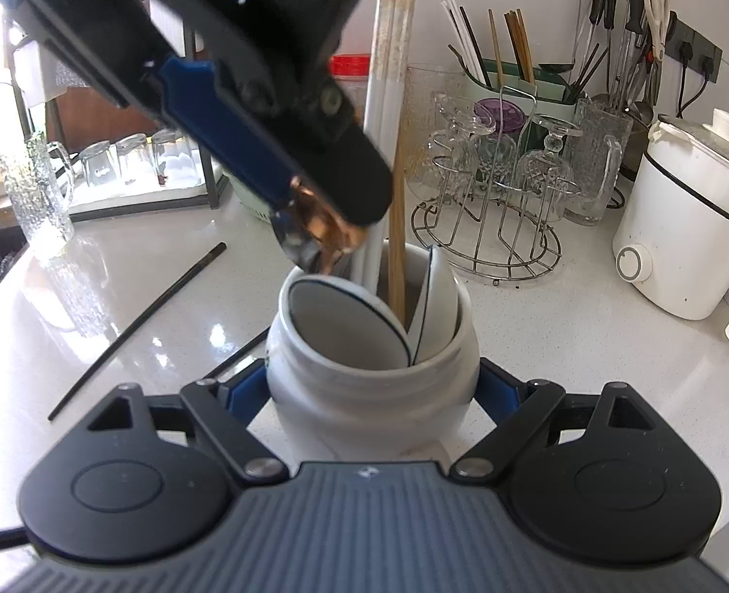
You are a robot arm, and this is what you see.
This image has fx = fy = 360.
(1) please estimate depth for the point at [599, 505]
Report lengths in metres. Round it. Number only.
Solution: 0.04
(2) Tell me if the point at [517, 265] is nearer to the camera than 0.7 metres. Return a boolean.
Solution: True
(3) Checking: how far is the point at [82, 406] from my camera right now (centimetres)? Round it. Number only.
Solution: 20
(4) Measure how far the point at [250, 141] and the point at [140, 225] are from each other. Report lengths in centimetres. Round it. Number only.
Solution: 38
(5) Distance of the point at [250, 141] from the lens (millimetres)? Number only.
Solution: 90
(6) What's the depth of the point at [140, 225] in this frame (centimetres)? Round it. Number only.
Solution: 38
